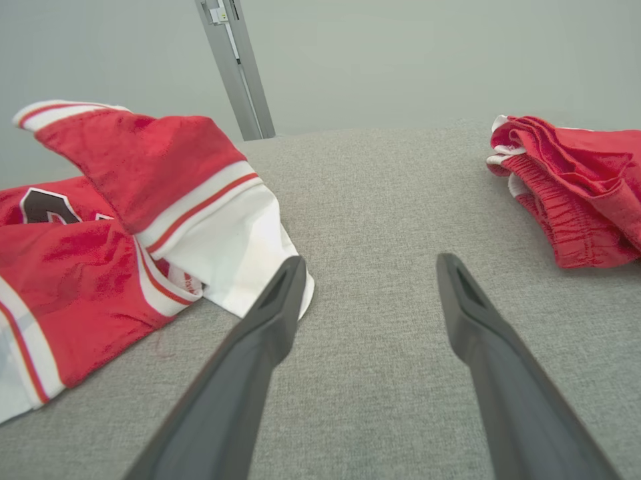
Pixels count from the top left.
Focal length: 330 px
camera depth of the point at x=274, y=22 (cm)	61.9
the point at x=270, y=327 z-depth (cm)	8.1
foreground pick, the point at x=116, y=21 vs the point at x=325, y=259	point at x=325, y=259
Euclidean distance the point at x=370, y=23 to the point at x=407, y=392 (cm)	66.3
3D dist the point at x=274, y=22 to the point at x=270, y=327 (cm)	69.2
